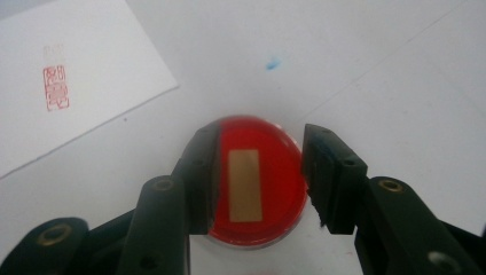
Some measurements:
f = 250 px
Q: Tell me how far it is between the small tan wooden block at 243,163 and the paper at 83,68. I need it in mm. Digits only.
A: 133
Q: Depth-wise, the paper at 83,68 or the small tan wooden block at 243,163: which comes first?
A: small tan wooden block
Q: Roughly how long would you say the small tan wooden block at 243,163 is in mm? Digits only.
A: 35
